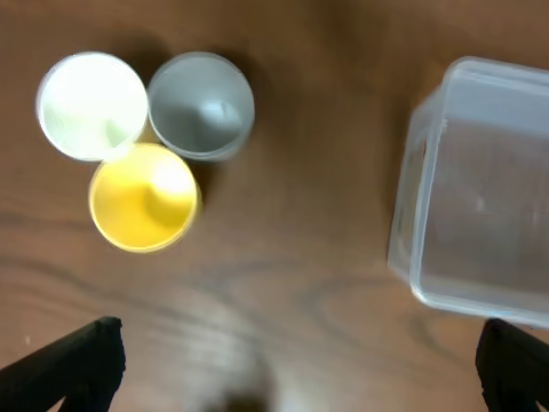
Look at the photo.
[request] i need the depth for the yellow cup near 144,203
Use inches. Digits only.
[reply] 13.8
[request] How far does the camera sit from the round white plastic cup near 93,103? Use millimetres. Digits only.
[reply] 322
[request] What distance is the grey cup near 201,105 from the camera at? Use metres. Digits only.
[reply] 0.357
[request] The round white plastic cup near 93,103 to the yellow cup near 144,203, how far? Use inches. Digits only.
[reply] 3.7
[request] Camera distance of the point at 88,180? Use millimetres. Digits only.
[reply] 355
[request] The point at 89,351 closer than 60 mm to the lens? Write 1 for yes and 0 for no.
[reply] 0
